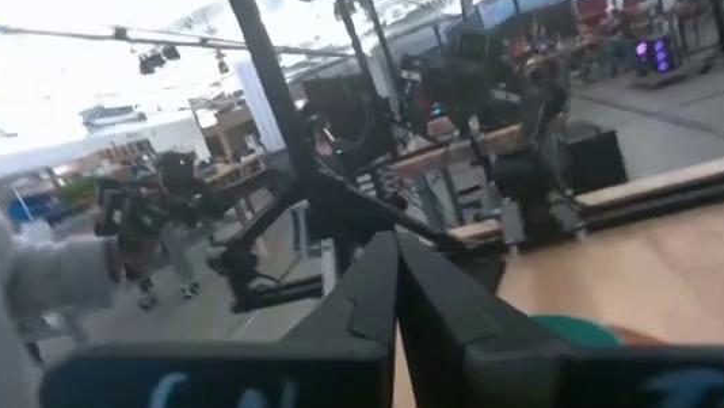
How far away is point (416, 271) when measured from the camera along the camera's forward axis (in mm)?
85

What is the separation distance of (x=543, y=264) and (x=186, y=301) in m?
4.593

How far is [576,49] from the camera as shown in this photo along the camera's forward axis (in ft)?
17.708

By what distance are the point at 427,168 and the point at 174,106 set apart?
12.581 feet

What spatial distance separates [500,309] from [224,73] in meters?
5.563

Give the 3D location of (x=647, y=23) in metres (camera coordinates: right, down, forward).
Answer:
(3.440, -2.175, 5.273)

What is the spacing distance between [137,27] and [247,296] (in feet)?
15.677

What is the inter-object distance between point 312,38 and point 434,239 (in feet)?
15.206

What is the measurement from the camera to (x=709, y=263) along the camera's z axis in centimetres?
53.7

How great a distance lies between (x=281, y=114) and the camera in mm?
799

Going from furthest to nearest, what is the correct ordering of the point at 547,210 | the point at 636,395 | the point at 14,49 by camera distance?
the point at 14,49, the point at 547,210, the point at 636,395

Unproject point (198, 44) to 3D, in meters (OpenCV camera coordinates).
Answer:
(-1.905, -1.865, 5.023)

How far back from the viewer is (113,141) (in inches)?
185.46

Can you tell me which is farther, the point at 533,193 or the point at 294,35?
the point at 294,35

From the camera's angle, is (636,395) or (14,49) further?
(14,49)

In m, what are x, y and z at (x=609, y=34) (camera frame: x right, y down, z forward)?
(3.023, -2.073, 5.348)

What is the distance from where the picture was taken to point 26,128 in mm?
4242

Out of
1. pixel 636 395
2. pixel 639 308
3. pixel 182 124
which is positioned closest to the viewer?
pixel 636 395

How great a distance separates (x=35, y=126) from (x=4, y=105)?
1.015 ft

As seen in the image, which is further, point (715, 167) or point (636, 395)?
point (715, 167)

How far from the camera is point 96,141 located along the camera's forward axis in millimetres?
4637

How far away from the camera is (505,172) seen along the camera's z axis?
2.429ft

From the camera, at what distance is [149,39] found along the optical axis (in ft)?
15.637
